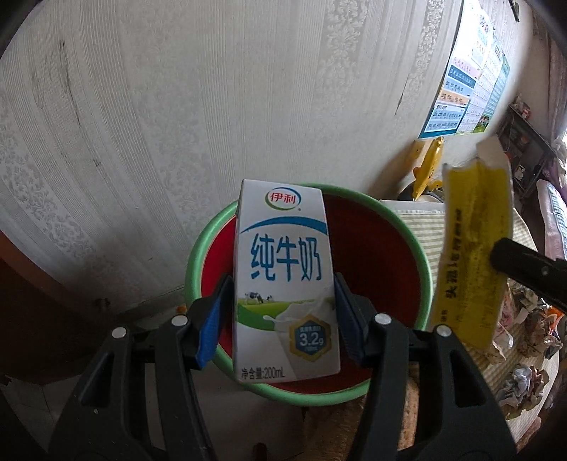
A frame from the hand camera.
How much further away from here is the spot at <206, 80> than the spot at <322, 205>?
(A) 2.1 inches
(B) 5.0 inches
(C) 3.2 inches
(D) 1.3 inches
C
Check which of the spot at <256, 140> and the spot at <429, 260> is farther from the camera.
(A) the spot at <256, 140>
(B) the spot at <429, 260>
A
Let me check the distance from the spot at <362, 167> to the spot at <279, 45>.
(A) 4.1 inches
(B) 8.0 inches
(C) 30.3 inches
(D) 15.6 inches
D
